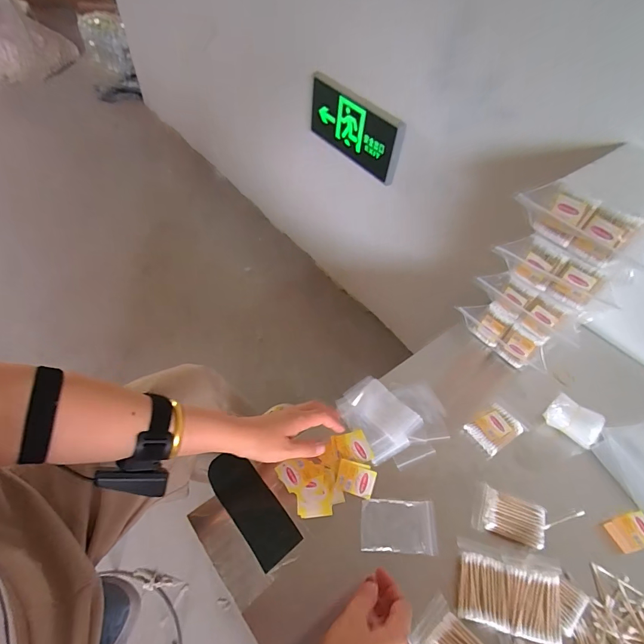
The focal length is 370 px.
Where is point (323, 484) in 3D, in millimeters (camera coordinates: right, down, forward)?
(2, 236, 518)

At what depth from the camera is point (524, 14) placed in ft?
1.935

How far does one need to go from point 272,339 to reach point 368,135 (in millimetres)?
674

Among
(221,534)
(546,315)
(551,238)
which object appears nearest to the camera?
(221,534)

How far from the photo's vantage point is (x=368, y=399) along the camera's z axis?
1.977ft

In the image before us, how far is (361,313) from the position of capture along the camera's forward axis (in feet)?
4.237

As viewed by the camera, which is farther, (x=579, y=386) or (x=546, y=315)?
(x=579, y=386)

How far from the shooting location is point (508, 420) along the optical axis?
0.582 metres

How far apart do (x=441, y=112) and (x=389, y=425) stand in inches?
25.06

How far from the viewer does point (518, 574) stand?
0.432 meters

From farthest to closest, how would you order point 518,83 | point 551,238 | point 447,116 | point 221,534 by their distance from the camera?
point 447,116 > point 518,83 > point 551,238 > point 221,534

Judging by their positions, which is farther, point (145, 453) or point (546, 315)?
point (546, 315)

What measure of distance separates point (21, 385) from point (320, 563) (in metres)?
0.391

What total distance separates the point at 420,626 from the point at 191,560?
60.1 centimetres

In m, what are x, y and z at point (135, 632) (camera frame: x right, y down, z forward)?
(-0.386, 0.645, 0.715)

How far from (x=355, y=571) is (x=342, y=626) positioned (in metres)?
0.145

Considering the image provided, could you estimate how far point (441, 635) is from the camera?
402mm

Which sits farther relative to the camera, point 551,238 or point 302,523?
point 551,238

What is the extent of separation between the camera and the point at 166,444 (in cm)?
37.2

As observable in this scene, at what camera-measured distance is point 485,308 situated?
0.678 m

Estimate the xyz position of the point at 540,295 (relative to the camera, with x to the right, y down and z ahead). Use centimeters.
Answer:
(33.9, -3.7, 59.0)

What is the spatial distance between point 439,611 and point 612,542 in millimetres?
266

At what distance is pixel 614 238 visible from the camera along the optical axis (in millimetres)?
477
